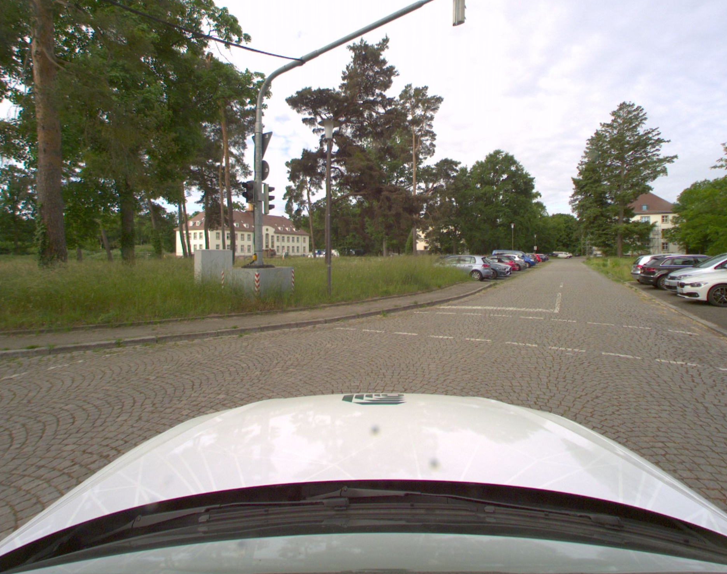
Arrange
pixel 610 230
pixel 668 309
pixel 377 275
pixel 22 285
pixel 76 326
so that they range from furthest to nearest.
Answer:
pixel 610 230
pixel 377 275
pixel 668 309
pixel 22 285
pixel 76 326

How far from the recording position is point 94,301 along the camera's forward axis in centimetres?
842

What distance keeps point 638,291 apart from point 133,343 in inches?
713

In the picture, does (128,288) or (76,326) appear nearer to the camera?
(76,326)

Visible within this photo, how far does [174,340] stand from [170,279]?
9.42ft

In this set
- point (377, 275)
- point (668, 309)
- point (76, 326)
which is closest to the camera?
point (76, 326)

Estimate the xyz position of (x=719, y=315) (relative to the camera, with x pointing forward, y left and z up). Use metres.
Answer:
(9.34, -8.80, -0.68)

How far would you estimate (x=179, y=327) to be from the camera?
822 cm

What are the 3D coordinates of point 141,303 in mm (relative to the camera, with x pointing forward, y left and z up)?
(8846, 5132, -358)

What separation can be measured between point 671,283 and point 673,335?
8342mm

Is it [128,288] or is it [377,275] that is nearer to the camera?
[128,288]

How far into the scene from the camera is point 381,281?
13.1 metres

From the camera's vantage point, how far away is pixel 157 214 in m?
56.6

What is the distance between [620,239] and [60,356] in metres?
84.7

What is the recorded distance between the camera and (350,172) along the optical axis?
72.4 feet

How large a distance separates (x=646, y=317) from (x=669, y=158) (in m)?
76.2

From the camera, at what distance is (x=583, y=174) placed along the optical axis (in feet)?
241

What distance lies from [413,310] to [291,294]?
3.49 meters

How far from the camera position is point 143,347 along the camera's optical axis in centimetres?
704

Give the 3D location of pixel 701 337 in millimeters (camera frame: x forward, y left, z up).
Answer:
(7160, -6364, -926)

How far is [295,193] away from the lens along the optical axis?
7436cm

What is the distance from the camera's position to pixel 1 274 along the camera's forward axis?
9.43 m
